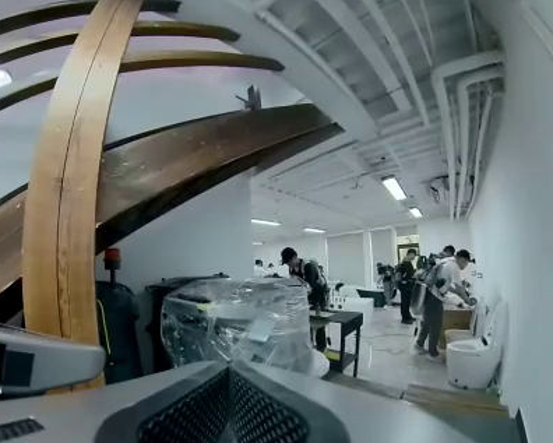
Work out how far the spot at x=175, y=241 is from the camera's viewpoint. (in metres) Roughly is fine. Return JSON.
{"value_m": 1.77}
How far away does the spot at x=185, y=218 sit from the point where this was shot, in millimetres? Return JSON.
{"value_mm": 1897}
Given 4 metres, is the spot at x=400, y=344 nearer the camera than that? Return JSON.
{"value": true}
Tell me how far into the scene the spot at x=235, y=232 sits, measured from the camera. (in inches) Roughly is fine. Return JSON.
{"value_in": 93}
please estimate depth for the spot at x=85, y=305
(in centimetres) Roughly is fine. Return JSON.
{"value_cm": 28}
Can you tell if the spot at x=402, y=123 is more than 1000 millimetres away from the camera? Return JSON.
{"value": true}
